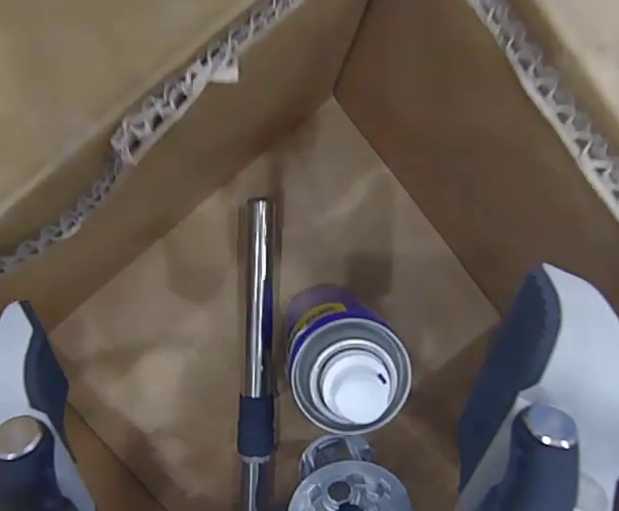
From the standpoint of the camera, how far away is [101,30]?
0.10 meters

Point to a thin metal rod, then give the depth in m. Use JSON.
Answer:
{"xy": [258, 288], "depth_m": 0.241}

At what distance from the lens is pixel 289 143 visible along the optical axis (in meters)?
0.25

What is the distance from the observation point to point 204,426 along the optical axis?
0.869ft

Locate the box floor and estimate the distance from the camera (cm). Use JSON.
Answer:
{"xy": [146, 318], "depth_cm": 25.7}

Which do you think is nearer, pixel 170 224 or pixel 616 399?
pixel 616 399

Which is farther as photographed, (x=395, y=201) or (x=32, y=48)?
(x=395, y=201)

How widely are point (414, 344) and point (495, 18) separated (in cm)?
18.6

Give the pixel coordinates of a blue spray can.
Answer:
(344, 354)

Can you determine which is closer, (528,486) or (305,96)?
(528,486)

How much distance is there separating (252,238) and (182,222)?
0.04 m

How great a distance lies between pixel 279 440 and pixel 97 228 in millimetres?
163

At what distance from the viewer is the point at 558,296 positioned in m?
0.09

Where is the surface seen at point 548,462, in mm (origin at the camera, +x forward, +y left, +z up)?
(73, -35, -31)

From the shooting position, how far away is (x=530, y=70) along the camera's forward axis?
11.5 centimetres

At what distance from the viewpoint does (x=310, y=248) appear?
0.856ft

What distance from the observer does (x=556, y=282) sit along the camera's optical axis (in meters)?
0.10

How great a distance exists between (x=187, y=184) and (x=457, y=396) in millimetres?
183

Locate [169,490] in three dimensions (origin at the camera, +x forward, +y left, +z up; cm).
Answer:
(26.4, 7.7, -13.0)

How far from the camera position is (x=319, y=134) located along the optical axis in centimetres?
25.3
